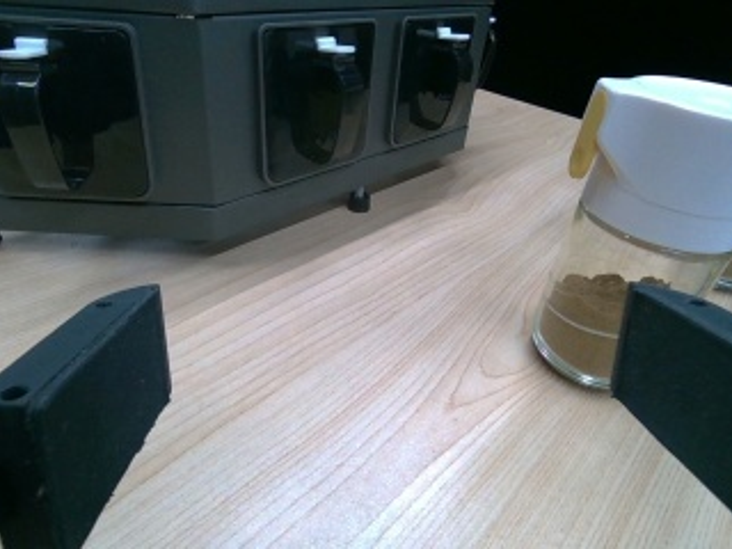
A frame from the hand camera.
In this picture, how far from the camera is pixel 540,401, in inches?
8.8 in
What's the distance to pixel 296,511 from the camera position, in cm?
16.2 cm
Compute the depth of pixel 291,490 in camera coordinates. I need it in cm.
16.8 cm
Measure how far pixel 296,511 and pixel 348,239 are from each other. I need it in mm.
193 mm
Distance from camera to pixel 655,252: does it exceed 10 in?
No
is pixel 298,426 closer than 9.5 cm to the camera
No
